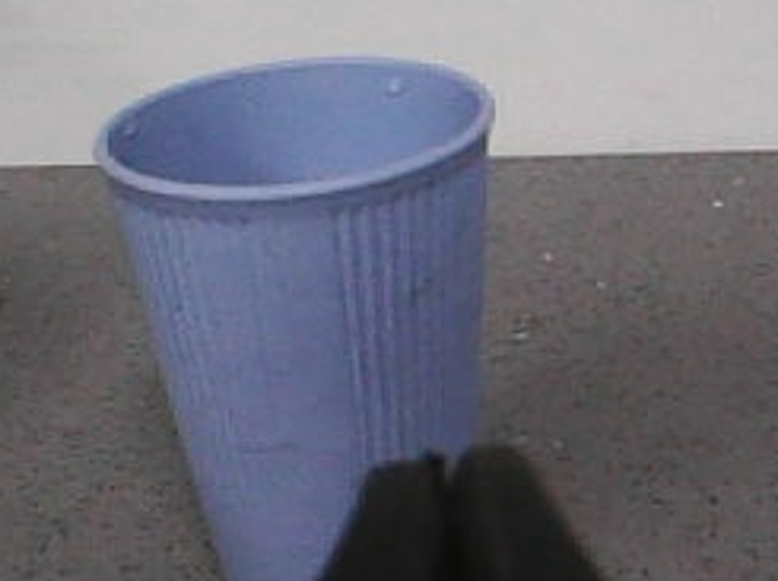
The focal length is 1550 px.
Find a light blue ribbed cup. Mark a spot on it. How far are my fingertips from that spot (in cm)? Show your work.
Where the fingertips would meet: at (465, 569), depth ≈ 11.7 cm
Light blue ribbed cup: at (300, 198), depth ≈ 28.8 cm
Ahead = object depth - fingertip depth = 28.8 - 11.7 = 17.1 cm
Right of the fingertips ≈ -3.0 cm
Down from the fingertips ≈ -2.2 cm
Distance = √(ahead² + right² + down²) = √(17.1² + (-3.0)² + (-2.2)²) = 17.5 cm
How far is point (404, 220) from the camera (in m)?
0.298
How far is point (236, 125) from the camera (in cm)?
36.6
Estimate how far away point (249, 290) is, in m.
0.297
